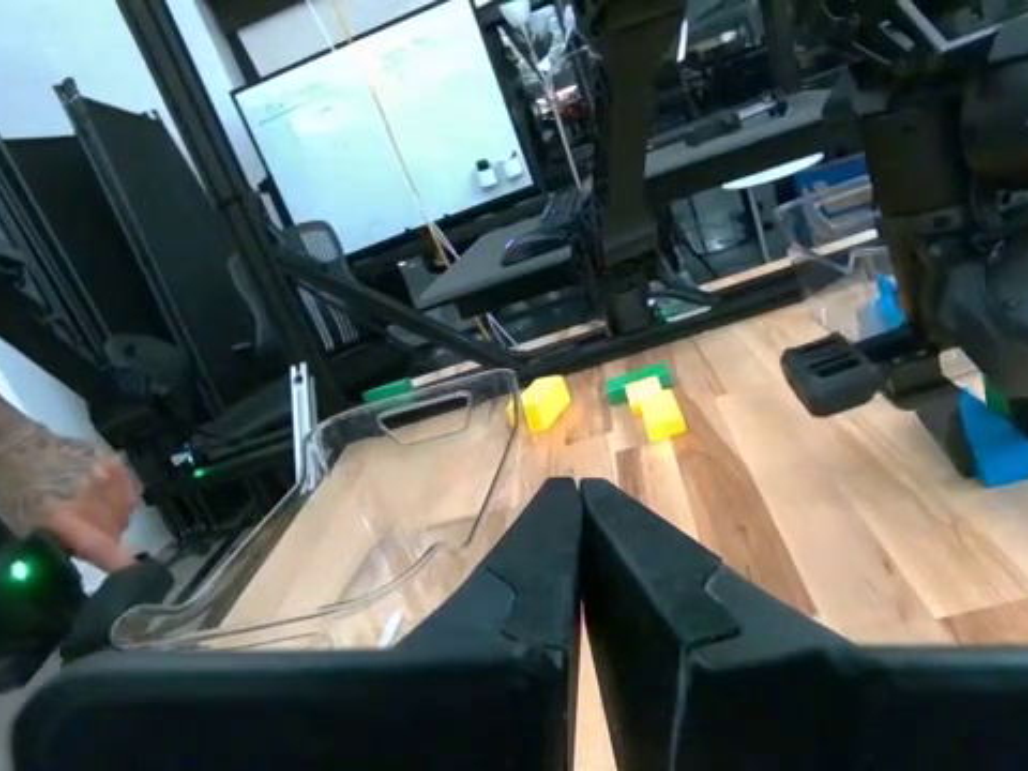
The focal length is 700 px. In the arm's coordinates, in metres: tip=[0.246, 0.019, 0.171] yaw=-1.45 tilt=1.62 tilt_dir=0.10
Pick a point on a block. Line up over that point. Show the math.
Block: pixel (992, 442)
Going straight down, the gripper lands: below the image
Offset right in the image ≈ 0.195 m
Offset up in the image ≈ 0.237 m
Image right, in the arm's axes = (cos(yaw), sin(yaw)) = (cos(-1.45), sin(-1.45)) = (0.121, -0.993)
Image up, in the arm's axes = (-sin(yaw), cos(yaw)) = (0.993, 0.121)
Move = offset right * image right + offset up * image up = 0.195 * (0.121, -0.993) + 0.237 * (0.993, 0.121) = (0.259, -0.165) m
Goal = tip + move = (0.246, 0.019) + (0.259, -0.165) = (0.505, -0.146) m
Length of the move = sqrt(0.259^2 + (-0.165)^2) = 0.307 m
Lined up already (within 0.02 m)? 0.307 >= 0.02, so no
